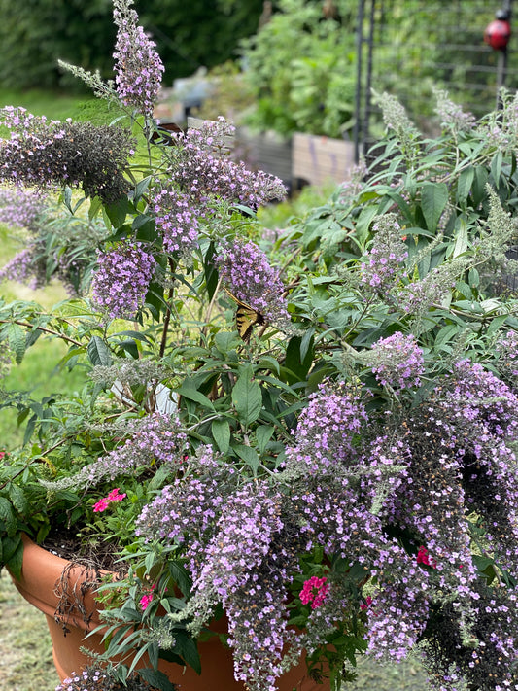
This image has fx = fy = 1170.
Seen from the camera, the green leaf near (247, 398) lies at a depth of 1.4 m.
